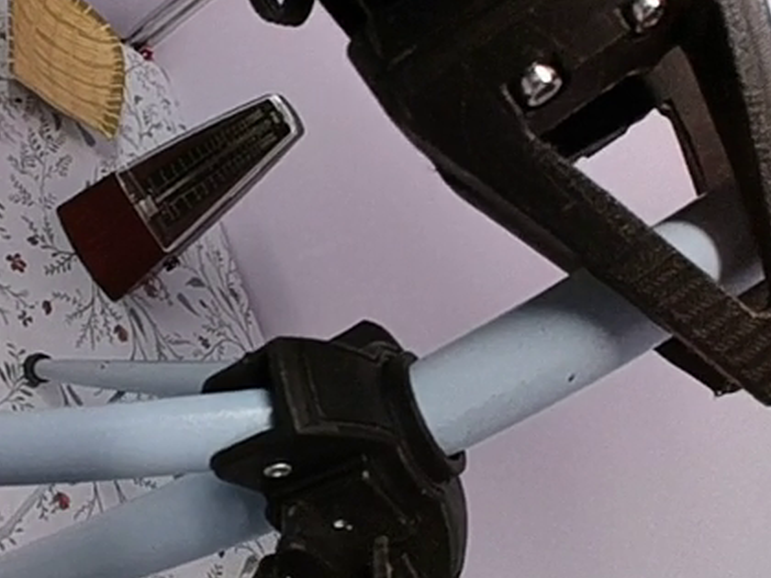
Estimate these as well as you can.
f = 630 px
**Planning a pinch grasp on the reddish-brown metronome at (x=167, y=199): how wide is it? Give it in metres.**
0.074 m

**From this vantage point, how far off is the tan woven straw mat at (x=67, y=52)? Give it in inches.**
24.0 in

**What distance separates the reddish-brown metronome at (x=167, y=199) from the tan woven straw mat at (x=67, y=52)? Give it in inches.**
10.6 in

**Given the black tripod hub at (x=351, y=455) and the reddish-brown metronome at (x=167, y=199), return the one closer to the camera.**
the black tripod hub

